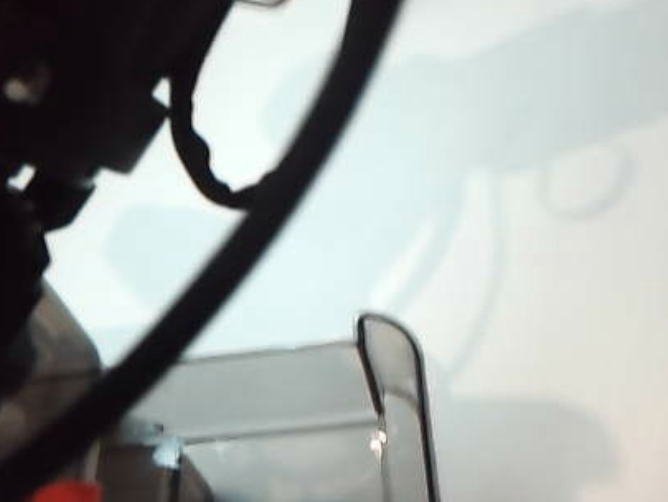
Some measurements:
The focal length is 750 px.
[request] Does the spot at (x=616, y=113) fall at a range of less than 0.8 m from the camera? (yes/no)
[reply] Yes.
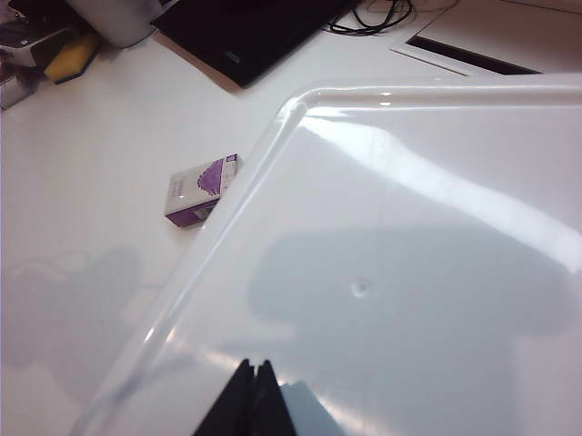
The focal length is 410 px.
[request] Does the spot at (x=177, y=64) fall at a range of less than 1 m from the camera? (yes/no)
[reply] Yes.
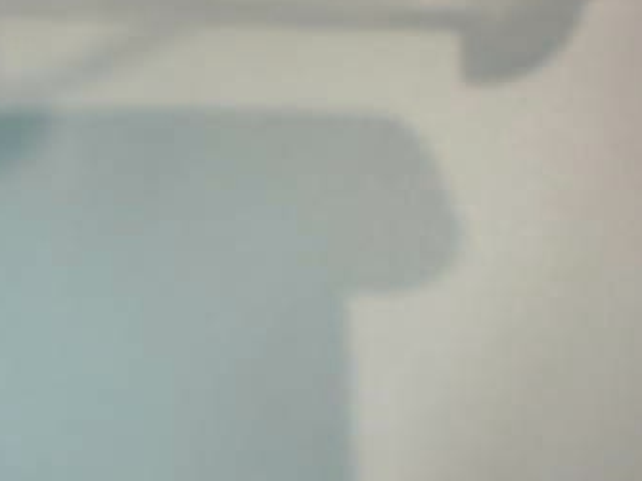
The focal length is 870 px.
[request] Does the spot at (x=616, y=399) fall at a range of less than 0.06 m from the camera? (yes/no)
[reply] No.
